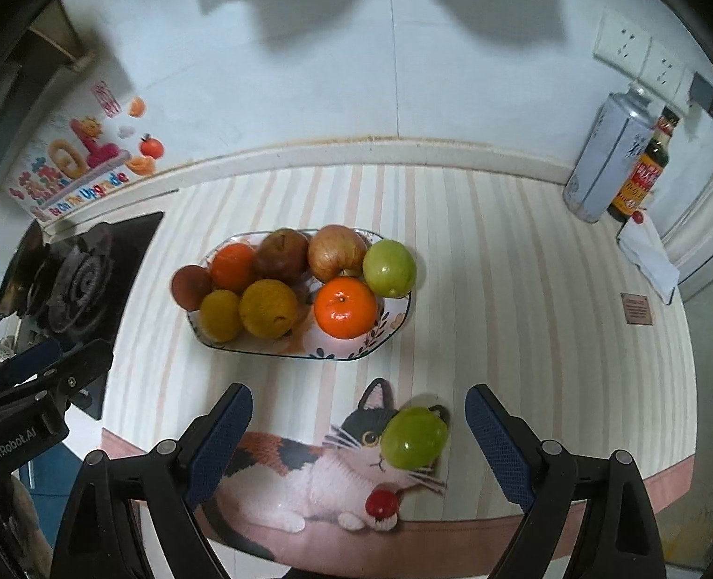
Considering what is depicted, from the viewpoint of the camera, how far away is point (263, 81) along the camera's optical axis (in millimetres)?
309

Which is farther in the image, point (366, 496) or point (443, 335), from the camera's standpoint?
point (443, 335)

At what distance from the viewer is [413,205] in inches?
15.15

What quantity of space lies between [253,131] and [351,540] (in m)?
0.564

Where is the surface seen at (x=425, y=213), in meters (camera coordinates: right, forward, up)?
(0.094, 0.377, 0.104)

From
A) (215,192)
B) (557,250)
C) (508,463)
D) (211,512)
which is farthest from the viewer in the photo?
(215,192)

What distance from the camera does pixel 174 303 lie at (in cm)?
36.1

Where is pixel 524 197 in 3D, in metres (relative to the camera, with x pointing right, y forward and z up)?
(0.258, 0.376, 0.147)

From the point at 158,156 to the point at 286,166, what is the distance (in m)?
0.270

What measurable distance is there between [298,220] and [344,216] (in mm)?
66

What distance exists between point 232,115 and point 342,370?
0.404 meters

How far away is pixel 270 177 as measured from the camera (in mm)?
449

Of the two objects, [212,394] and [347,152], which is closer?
[212,394]

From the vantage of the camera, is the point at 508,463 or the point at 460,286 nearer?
the point at 508,463

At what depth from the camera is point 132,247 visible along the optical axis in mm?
429

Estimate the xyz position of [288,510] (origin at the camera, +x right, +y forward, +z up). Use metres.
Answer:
(-0.073, 0.231, -0.230)

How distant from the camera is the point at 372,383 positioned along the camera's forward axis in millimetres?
287

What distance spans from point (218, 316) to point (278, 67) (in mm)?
326

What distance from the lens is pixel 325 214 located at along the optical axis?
0.394m

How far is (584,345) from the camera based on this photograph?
0.884ft

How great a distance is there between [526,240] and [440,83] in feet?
0.792

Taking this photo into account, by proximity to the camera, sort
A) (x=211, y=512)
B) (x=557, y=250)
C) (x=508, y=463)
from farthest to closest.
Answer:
(x=557, y=250)
(x=211, y=512)
(x=508, y=463)

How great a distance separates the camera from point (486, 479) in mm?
225
